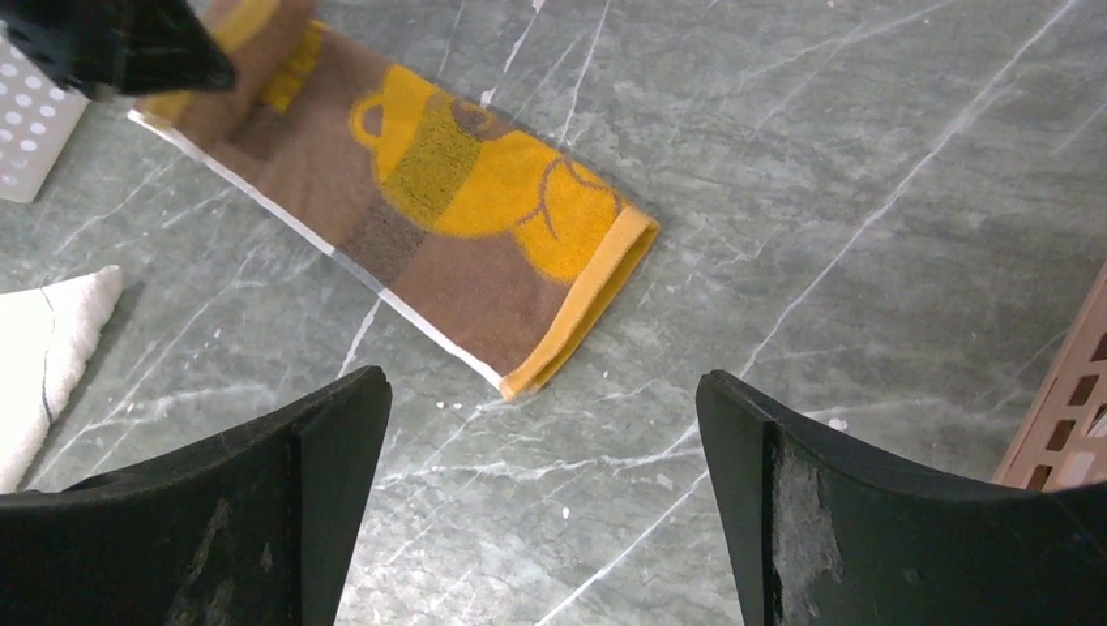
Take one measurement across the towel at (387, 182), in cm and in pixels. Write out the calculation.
Actual size ≈ 12.8 cm
Edge pixels: (332, 256), (453, 95)
Size in the image = √((453 − 332)² + (256 − 95)²) = 201 px
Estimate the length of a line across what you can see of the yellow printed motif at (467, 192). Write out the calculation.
Actual size ≈ 6.8 cm
Edge pixels: (443, 235), (499, 138)
Size in the image = √((499 − 443)² + (235 − 138)²) = 112 px
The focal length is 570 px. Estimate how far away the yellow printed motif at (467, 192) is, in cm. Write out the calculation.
Depth = focal length × actual size / size in the image = 570 × 6.8 / 112 = 34.6 cm
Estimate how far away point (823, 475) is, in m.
0.077
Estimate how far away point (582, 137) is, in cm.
33.4
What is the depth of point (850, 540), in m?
0.069
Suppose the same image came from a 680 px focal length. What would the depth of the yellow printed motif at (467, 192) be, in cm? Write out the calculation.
Depth = focal length × actual size / size in the image = 680 × 6.8 / 112 = 41.3 cm
